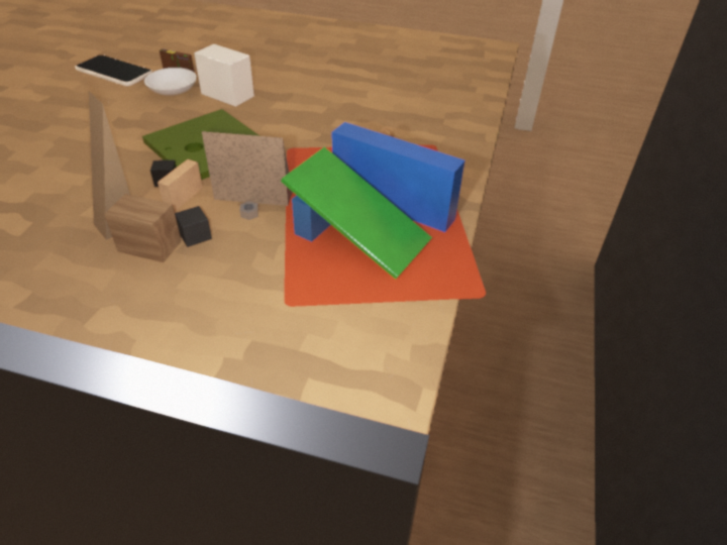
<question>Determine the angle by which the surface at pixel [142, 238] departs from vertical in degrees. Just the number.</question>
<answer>0</answer>
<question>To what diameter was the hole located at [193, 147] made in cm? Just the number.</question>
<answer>3.1</answer>
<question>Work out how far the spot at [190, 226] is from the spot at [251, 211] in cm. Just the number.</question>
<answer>9.9</answer>
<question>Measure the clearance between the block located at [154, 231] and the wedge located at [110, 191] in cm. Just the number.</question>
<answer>1.0</answer>
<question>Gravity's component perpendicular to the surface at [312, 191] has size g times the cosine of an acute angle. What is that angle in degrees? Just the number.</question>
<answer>24</answer>
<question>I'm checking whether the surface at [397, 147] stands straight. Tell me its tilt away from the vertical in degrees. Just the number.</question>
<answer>88</answer>
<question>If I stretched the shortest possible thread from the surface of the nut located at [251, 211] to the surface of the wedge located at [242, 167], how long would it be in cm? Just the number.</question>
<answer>1.3</answer>
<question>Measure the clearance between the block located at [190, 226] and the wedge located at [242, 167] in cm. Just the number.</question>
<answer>6.3</answer>
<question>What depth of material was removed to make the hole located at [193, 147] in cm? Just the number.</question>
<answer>0.9</answer>
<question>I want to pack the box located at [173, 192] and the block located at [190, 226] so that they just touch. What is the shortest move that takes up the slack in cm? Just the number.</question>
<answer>5.2</answer>
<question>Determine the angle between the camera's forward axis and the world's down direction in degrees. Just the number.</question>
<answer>47</answer>
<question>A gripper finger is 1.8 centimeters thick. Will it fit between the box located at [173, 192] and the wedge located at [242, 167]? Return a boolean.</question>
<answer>True</answer>
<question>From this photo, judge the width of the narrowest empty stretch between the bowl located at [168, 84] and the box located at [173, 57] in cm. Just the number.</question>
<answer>0.9</answer>
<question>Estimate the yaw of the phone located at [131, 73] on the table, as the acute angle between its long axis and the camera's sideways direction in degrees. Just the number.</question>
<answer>29</answer>
